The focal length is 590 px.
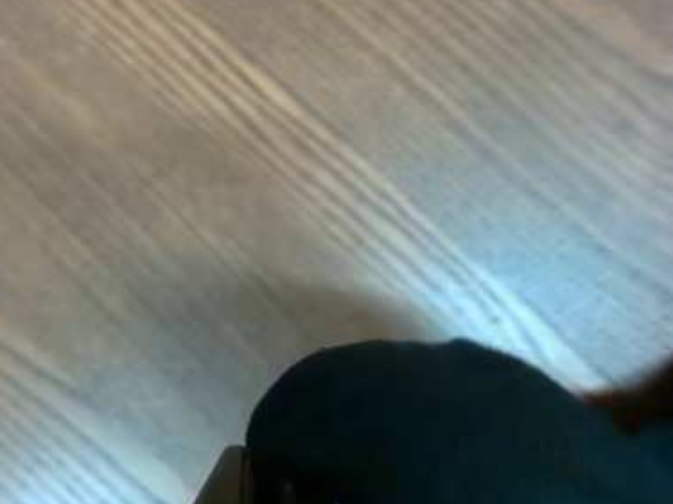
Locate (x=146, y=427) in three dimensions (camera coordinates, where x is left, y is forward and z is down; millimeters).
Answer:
(86, 253, 79)

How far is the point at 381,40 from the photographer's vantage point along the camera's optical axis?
0.263 meters

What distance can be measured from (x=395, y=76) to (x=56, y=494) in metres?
0.243

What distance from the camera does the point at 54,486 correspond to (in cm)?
25.0

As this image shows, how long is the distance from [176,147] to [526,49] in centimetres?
15.9

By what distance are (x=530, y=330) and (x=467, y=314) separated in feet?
0.091

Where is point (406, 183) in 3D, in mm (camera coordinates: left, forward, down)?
(-30, 262, -30)

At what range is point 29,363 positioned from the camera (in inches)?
9.89

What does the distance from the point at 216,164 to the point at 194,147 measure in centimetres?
1.2

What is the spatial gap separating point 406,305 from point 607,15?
153 millimetres

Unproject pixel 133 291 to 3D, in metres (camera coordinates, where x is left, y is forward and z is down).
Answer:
(0.092, 0.254, 0.018)

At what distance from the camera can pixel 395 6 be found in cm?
26.4

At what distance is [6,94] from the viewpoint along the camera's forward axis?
0.254 meters

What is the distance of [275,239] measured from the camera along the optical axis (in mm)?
258

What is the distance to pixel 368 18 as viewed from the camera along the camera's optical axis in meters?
0.263

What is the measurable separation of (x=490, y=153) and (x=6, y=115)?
0.219m

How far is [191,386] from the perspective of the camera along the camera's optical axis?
0.834 ft

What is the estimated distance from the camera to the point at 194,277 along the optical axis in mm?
256
